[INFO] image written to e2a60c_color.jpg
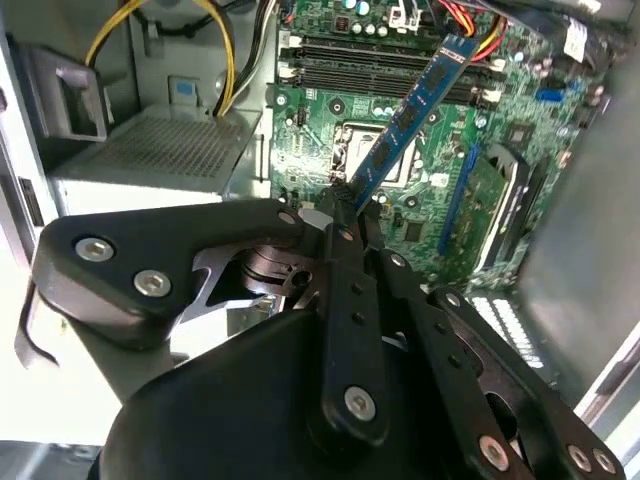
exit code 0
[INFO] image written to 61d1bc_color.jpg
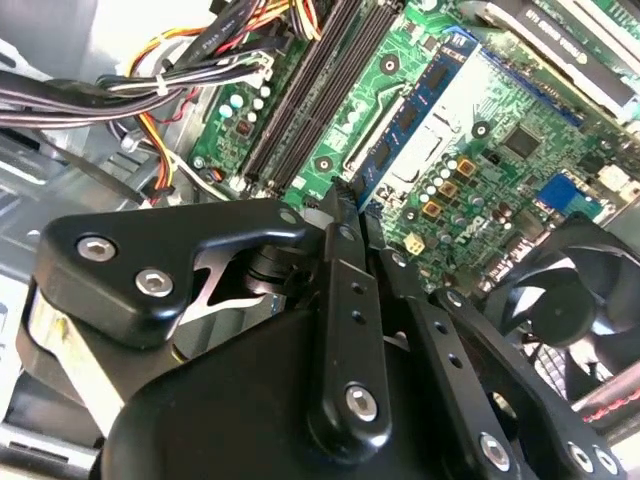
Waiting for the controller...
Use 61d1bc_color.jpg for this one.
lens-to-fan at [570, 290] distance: 21.3 centimeters
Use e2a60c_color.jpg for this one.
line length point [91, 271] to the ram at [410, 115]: 12.0 centimeters
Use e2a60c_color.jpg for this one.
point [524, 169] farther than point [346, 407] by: 19.9 centimeters
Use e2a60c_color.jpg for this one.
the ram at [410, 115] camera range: 14.7 centimeters
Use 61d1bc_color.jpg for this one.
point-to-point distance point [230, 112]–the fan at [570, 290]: 22.0 centimeters
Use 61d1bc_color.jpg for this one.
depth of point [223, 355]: 6.8 centimeters
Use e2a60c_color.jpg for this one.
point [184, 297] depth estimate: 7.2 centimeters
